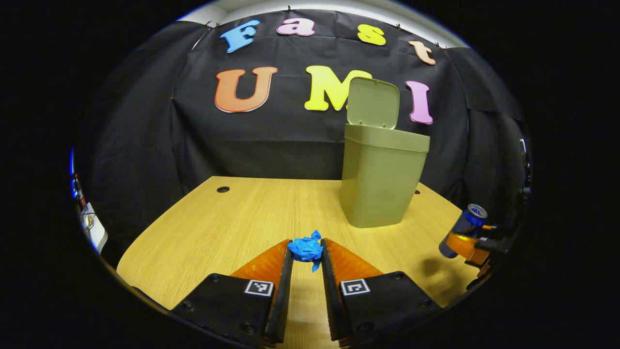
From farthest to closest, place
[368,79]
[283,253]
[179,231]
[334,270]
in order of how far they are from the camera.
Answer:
1. [368,79]
2. [179,231]
3. [283,253]
4. [334,270]

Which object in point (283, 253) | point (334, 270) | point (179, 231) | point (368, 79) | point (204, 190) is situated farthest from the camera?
point (204, 190)

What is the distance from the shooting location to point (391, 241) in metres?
0.315

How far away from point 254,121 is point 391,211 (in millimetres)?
647

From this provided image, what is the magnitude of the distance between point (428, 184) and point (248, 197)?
0.942 m

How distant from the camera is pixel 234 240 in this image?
30.4cm

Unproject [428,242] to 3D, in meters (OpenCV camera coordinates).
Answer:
(0.324, 0.192, 0.285)

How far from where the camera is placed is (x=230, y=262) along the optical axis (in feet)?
0.781

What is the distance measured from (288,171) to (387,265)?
0.579 m

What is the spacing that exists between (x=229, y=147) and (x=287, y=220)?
1.567 ft

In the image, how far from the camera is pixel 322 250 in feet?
0.396

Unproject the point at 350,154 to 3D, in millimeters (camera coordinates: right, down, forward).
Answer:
(110, -68, 374)

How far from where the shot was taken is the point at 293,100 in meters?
0.612

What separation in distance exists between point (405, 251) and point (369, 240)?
0.329 feet

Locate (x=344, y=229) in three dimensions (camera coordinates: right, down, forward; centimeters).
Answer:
(9.6, 14.9, 37.1)

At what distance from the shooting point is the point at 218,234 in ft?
1.023

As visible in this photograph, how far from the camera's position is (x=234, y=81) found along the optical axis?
53.8 centimetres

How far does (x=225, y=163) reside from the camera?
655mm

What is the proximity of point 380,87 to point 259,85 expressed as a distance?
516 millimetres

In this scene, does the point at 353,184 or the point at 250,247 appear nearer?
the point at 250,247

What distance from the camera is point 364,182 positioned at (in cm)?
32.6

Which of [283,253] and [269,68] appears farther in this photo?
[269,68]

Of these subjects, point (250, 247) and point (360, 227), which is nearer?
point (250, 247)
